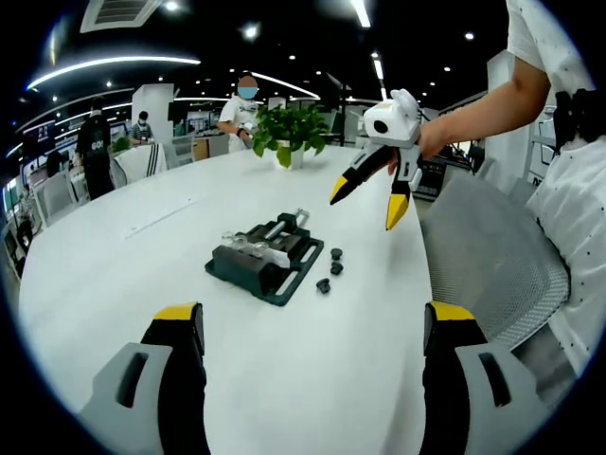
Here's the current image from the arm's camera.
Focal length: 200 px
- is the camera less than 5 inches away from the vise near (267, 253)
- no
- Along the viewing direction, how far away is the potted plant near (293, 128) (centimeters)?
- That's 75.8 centimeters.
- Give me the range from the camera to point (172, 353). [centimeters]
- Its depth is about 5.3 centimeters.
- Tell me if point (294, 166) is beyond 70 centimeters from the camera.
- yes
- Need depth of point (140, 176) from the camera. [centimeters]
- Roughly 78.4 centimeters.
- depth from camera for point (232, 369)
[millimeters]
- Roughly 141 millimeters from the viewpoint.
